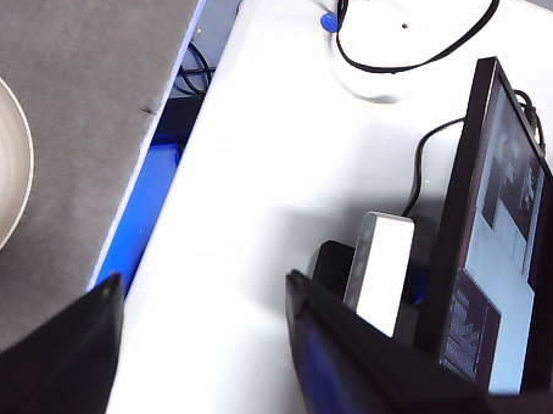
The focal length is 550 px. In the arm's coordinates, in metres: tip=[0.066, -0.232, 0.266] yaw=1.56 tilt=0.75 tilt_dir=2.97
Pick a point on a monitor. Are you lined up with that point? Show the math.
Monitor: pixel (495, 239)
Where the gripper would land if lowered vertically: (147, 360)
Error right in the picture ≈ 0.201 m
Error up in the picture ≈ 0.066 m
Picture right, in the arm's axes = (cos(yaw), sin(yaw)) = (cos(1.56), sin(1.56)) = (0.011, 1.000)
Picture up, in the arm's axes = (-sin(yaw), cos(yaw)) = (-1.000, 0.011)
Move = error right × picture right + error up × picture up = 0.201 × (0.011, 1.000) + 0.066 × (-1.000, 0.011) = (-0.064, 0.202) m
Target = tip + move = (0.066, -0.232) + (-0.064, 0.202) = (0.002, -0.030) m
Length of the move = √((-0.064)² + 0.202²) = 0.212 m
Lined up (within 0.02 m)? 0.212 ≥ 0.02, so no
